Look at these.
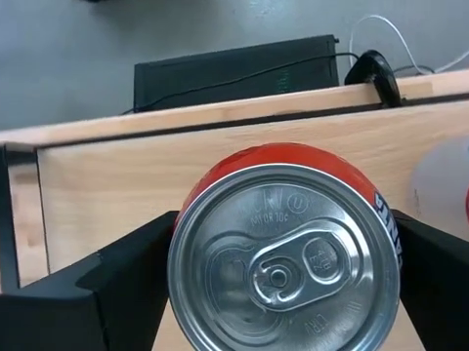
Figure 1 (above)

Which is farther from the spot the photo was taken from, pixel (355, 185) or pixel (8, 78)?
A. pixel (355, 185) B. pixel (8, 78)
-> B
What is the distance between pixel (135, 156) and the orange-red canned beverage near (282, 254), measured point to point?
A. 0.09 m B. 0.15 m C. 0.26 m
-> B
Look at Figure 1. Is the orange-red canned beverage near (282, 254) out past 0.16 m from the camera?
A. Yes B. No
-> B
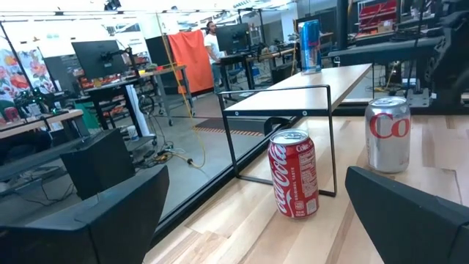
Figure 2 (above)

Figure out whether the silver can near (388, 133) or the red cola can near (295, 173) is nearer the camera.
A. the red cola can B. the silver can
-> A
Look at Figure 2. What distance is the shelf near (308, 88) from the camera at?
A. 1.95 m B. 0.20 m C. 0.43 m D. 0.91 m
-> C
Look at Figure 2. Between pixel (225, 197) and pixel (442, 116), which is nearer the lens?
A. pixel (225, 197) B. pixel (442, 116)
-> A
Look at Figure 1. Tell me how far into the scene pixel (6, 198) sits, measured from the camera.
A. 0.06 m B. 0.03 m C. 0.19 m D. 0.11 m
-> C
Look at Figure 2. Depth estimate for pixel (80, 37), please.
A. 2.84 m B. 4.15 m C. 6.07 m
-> B
